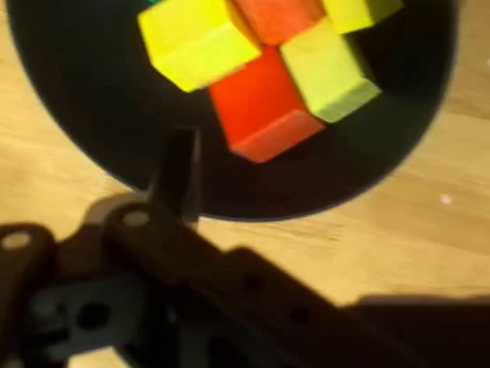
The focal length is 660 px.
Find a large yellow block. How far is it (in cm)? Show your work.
Pixel: (200, 42)
Opposite edges: (151, 63), (237, 11)
Span in pixels = √((237 − 151)² + (63 − 11)²) = 100 px
Actual span ≈ 4.4 cm
Distance = focal length × actual span ÷ span in pixels = 660 × 4.4 ÷ 100 = 29.0 cm
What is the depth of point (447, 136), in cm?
31.8
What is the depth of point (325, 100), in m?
0.27
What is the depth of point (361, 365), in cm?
7.3
